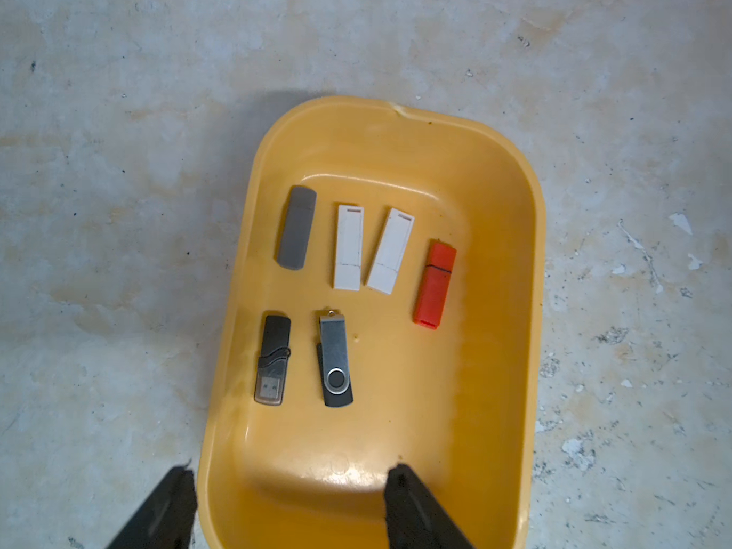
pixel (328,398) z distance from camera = 23.3 cm
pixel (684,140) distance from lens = 33.6 cm
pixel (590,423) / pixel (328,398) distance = 18.4 cm
